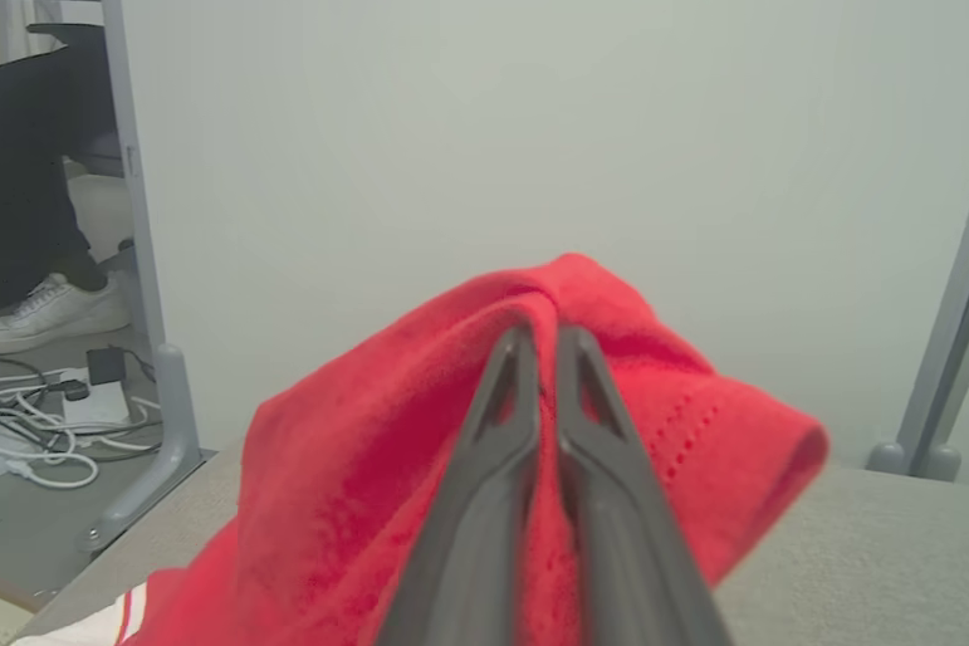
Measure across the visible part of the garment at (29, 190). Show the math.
True size ≈ 46.5 cm
Edge pixels: (12, 62), (41, 277)
Apparent size = sqrt((41 - 12)^2 + (277 - 62)^2) = 217 px
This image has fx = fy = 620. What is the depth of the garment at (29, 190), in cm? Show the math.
Depth = focal length * true size / apparent size = 620 * 46.5 / 217 = 132.9 cm
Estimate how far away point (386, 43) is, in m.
0.67
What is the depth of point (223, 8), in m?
0.68
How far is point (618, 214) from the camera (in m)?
0.71
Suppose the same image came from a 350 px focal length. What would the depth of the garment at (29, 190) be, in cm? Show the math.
Depth = focal length * true size / apparent size = 350 * 46.5 / 217 = 75.0 cm
